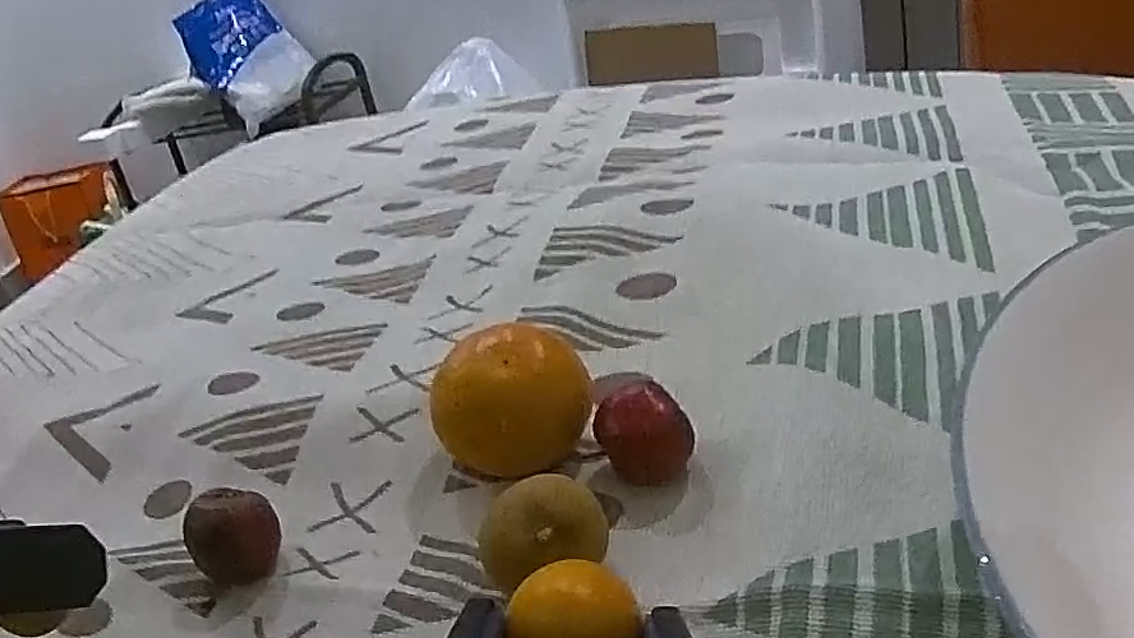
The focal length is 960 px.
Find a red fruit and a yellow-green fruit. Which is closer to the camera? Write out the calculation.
Red fruit: pixel (640, 425), depth ≈ 22.1 cm
Yellow-green fruit: pixel (548, 518), depth ≈ 19.8 cm
Compare the depths: 19.8 < 22.1
Answer: yellow-green fruit
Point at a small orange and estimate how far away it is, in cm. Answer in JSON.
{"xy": [576, 622], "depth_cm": 13.1}
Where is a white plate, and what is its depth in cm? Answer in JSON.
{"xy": [1101, 466], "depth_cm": 18.3}
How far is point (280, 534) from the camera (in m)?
0.231
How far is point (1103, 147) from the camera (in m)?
0.323
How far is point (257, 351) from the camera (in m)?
0.318
